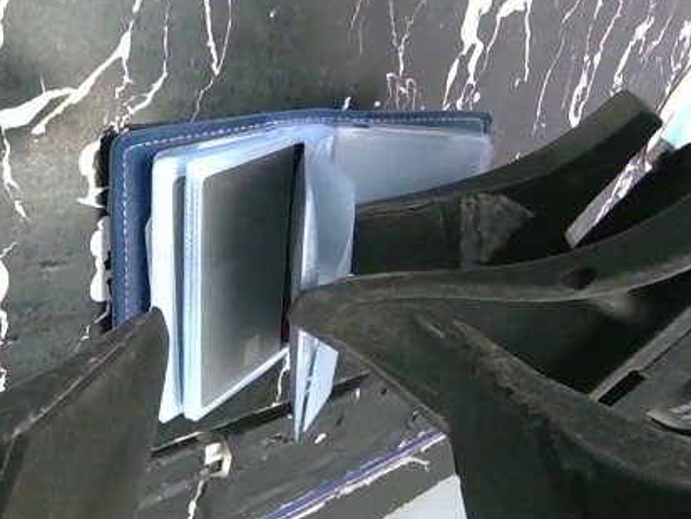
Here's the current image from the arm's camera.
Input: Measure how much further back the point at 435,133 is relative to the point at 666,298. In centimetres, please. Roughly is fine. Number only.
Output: 7
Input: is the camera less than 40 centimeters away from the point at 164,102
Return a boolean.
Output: True
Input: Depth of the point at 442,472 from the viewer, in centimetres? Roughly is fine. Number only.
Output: 48
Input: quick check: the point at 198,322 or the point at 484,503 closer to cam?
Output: point at 484,503
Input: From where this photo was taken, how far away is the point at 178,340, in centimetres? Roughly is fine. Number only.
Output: 21
